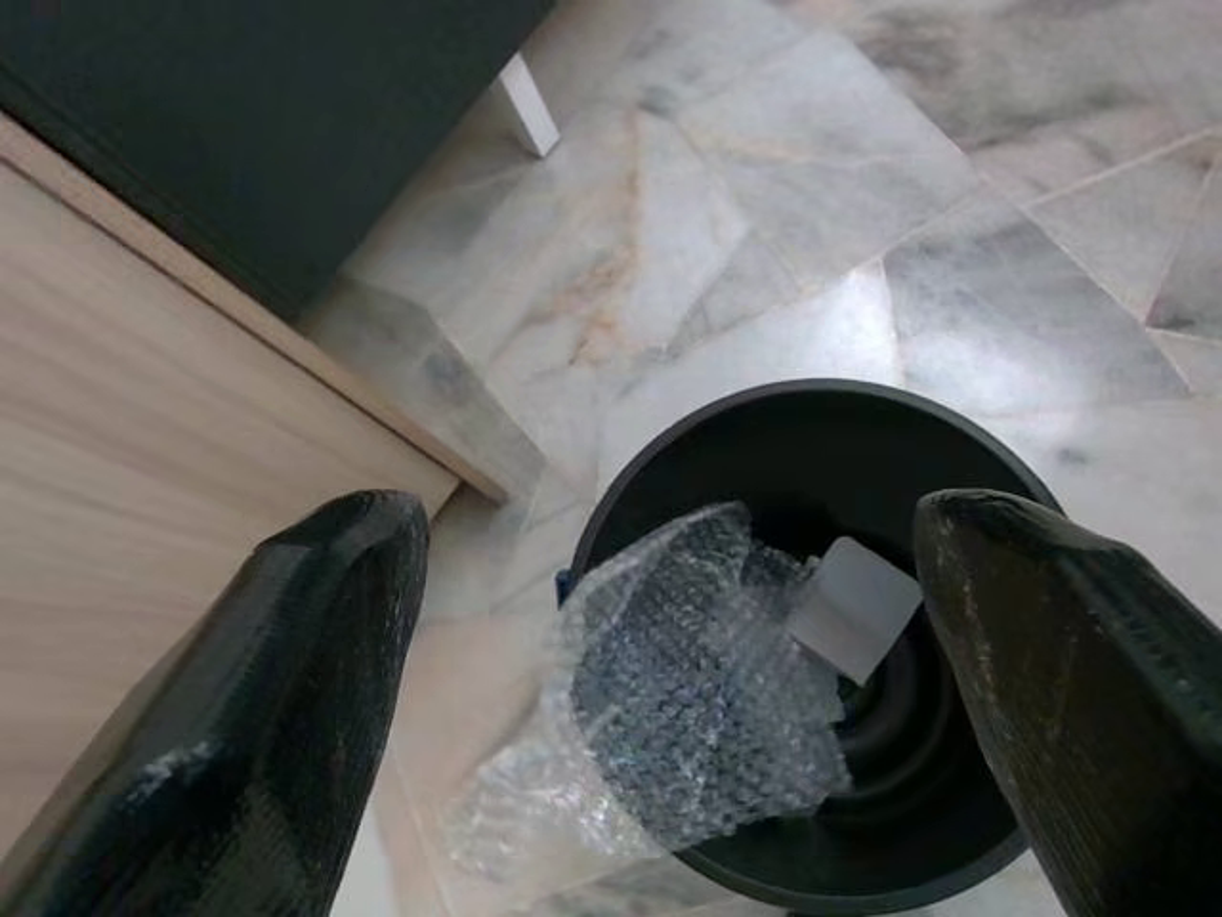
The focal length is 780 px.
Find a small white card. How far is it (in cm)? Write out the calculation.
Pixel: (858, 608)
Edge pixels: (819, 654), (885, 558)
Size in pixels = √((885 − 819)² + (654 − 558)²) = 116 px
Real size ≈ 10.0 cm
Depth = focal length × real size / size in pixels = 780 × 10.0 / 116 = 67.2 cm
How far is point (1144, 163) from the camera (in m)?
0.771
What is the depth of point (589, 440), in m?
0.833
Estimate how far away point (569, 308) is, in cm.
89.6
